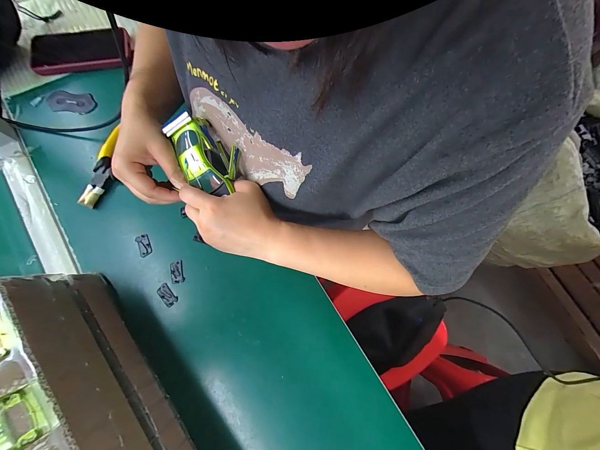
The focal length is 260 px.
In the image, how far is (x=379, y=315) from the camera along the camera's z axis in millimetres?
641

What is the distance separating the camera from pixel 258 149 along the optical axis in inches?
11.36

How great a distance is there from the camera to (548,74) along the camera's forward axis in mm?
134

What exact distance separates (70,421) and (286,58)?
1.156 ft

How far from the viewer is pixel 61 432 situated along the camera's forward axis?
0.731 ft

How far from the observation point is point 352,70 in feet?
0.60

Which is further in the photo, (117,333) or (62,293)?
(117,333)

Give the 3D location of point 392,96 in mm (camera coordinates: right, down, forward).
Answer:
(59, -83, 170)

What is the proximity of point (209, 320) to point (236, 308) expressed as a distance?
0.138 ft

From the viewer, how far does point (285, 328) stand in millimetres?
393

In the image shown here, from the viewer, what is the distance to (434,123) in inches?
6.59

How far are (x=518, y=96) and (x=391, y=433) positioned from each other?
0.43 meters

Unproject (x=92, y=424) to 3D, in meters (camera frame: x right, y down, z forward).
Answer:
(-0.191, 0.185, 0.244)

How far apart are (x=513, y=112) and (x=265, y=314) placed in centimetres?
36.2

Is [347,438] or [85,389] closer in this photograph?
[85,389]

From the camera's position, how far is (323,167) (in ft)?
0.79

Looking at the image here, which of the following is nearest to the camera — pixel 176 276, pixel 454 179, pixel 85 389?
pixel 454 179

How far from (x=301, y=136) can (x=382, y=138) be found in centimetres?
7.6

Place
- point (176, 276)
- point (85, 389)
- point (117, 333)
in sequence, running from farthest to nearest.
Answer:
point (176, 276) > point (117, 333) > point (85, 389)

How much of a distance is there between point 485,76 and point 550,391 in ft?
2.24

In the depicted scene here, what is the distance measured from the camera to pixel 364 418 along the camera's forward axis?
37.3 centimetres

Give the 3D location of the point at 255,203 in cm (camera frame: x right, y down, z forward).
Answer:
(-5.1, -2.5, 30.4)

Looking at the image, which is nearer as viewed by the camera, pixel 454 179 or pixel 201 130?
pixel 454 179
